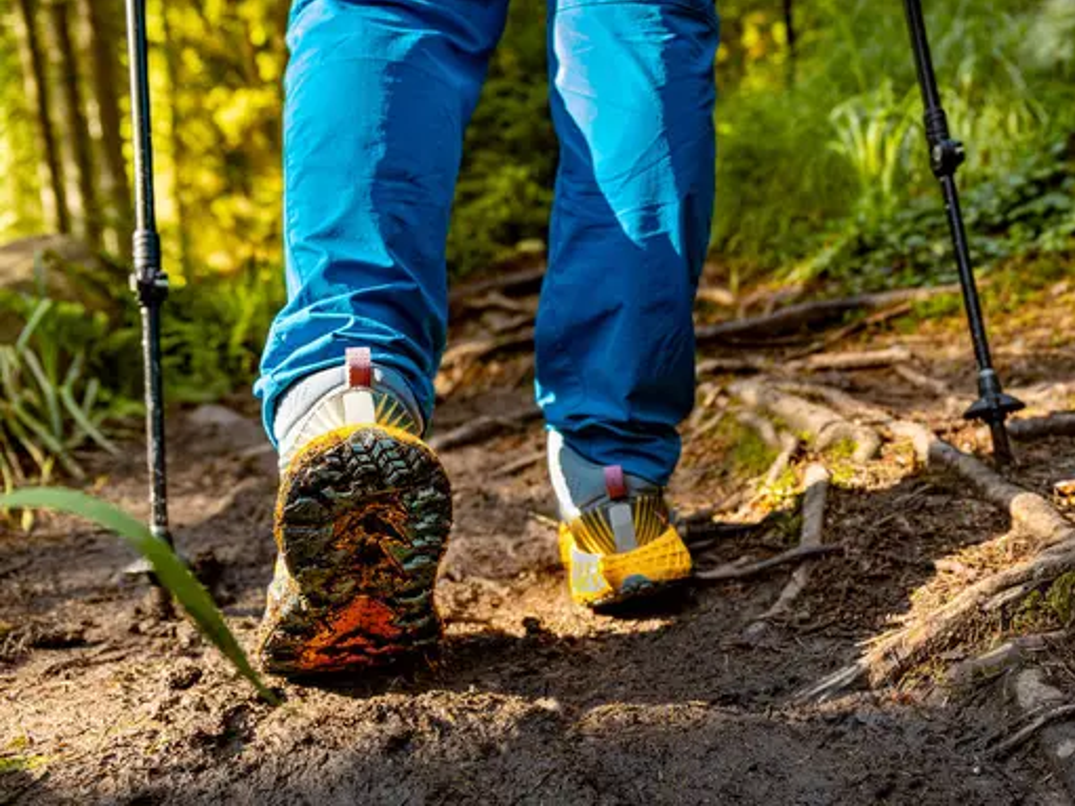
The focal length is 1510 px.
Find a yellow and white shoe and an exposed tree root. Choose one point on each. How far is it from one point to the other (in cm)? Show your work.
Yellow and white shoe: at (354, 527), depth ≈ 103.2 cm
Exposed tree root: at (981, 592), depth ≈ 108.9 cm
Gap in the image plane ≈ 44.3 cm
Depth gap = 108.9 - 103.2 = 5.7 cm
Total distance = √(gap in the image plane² + depth gap²) = √(44.3² + 5.7²) = 44.7 cm
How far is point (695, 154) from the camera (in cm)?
126.1
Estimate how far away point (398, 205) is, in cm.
113.3
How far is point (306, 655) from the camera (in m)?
1.066
